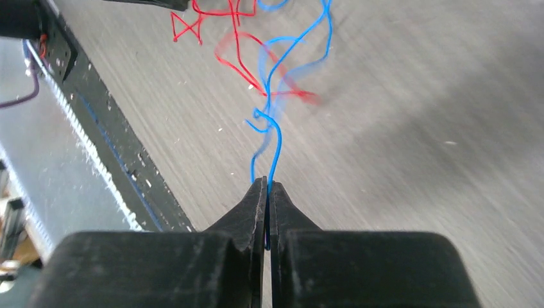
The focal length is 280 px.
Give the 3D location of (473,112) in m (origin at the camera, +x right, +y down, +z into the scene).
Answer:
(0.133, -0.028, 0.183)

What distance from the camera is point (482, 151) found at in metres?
0.18

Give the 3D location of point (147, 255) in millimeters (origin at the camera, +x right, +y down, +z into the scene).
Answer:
(-15, 12, 33)

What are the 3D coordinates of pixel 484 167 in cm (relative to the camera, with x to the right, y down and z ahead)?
(14.2, 0.9, 18.6)

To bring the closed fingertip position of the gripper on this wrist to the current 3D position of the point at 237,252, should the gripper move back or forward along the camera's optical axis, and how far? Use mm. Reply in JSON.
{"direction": "back", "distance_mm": 107}

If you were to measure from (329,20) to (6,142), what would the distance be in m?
0.81

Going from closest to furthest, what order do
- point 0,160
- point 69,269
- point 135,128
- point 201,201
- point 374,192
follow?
point 69,269 → point 374,192 → point 201,201 → point 135,128 → point 0,160

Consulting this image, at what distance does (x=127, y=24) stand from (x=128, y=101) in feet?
0.32

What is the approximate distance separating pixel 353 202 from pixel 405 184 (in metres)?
0.04

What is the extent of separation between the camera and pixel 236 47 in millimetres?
269

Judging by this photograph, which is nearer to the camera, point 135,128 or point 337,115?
point 337,115

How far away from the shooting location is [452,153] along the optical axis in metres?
0.19

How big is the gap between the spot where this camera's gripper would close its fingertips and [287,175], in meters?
0.12

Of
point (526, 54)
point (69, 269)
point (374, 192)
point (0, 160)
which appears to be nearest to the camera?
point (69, 269)

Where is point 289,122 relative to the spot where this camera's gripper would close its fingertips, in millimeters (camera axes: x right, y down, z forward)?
(18, -47, 106)

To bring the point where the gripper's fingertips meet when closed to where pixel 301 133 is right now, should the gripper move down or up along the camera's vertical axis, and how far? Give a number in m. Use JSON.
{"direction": "up", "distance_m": 0.036}

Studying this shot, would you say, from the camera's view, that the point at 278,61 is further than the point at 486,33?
Yes

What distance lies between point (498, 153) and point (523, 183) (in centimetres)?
2.4

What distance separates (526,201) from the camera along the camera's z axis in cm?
17.8

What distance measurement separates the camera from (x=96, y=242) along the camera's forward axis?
0.03 meters

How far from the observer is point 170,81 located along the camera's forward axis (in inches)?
12.84

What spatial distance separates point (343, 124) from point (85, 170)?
0.46 m

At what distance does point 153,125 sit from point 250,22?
190mm

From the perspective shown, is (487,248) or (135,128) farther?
(135,128)

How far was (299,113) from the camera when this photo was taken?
0.25 meters

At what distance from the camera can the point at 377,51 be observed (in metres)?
0.20

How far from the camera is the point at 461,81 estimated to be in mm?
183
